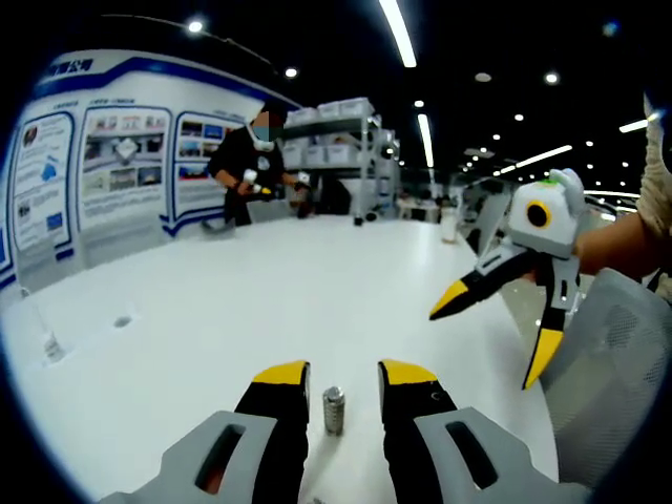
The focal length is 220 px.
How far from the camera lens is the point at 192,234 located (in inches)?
75.67

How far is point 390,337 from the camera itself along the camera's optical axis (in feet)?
0.93

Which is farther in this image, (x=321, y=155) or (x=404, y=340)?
(x=321, y=155)

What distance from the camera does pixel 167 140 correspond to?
138.6 cm

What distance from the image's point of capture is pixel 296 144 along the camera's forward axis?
262.1 cm

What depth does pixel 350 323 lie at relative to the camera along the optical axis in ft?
1.03

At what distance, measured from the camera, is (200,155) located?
1.78 m

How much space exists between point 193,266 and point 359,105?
91.08 inches

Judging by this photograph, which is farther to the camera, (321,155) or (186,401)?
(321,155)

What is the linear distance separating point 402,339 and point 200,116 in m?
2.57

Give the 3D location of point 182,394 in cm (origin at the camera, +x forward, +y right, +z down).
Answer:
(15.4, -16.2, 14.1)

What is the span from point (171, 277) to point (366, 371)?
49.8 cm

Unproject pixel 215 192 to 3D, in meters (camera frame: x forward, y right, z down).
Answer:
(2.095, -1.351, -0.707)

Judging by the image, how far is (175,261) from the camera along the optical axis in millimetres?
549

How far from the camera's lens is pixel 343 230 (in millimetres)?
1078

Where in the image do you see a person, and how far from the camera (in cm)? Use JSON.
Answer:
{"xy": [257, 158], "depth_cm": 118.6}

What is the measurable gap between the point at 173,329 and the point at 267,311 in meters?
0.16

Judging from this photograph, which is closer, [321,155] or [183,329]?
[183,329]
